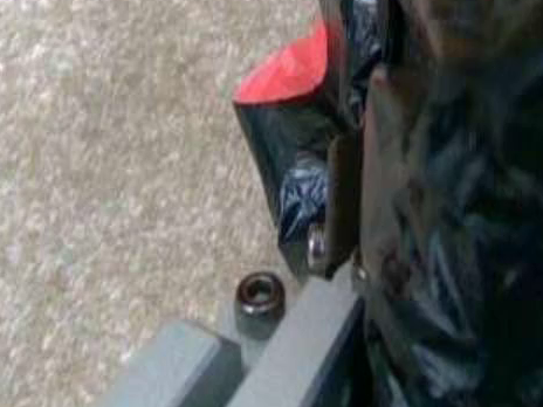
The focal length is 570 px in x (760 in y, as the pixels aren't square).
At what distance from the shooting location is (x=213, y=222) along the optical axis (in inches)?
11.10

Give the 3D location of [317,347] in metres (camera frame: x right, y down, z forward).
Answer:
(0.007, 0.015, 0.081)

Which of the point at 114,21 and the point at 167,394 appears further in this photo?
the point at 114,21

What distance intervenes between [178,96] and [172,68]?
0.038 feet

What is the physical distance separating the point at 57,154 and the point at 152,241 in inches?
2.16

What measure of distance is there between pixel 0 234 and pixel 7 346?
3.8cm

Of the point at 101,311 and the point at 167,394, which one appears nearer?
the point at 167,394

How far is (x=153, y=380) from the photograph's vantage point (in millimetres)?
78

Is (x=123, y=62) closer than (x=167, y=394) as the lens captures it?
No

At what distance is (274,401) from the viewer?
7.5 cm

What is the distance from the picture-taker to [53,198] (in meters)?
0.282

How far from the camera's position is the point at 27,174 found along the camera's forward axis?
284 millimetres

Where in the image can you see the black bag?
(517, 53)

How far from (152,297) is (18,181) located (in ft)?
0.246

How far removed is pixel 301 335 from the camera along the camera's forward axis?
8.4 centimetres

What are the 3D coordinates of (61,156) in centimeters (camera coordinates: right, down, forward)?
(-9.8, -1.8, 28.6)

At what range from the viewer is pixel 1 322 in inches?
10.75

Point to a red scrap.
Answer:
[289,70]

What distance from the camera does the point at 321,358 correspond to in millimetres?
80
